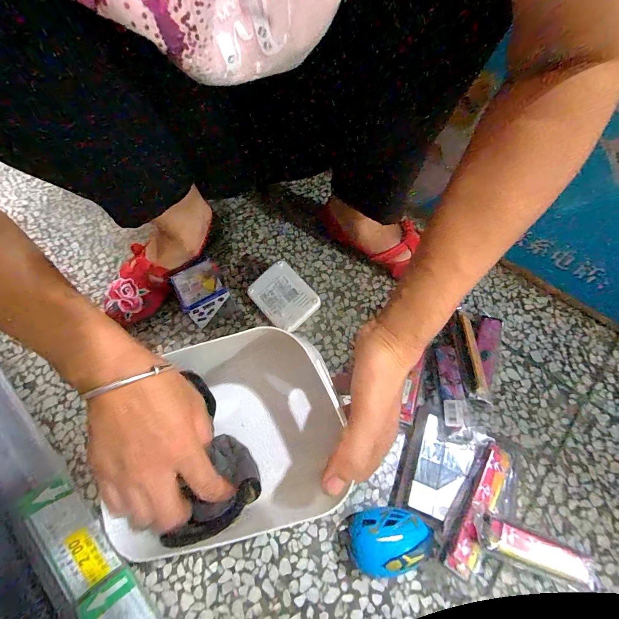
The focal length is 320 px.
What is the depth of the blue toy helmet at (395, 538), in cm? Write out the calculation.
Edges: (348, 541), (433, 541)
Real span: about 8.5 cm
Span in the image = 433 - 348 = 85 px
Depth = focal length * real span / span in the image = 320 * 8.5 / 85 = 32.0 cm
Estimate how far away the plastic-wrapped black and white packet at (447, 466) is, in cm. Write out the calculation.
Edges: (436, 411), (392, 505)
Real span: about 11.3 cm
Span in the image = sqrt((436 - 392)^2 + (505 - 411)^2) = 104 px
Depth = focal length * real span / span in the image = 320 * 11.3 / 104 = 34.8 cm
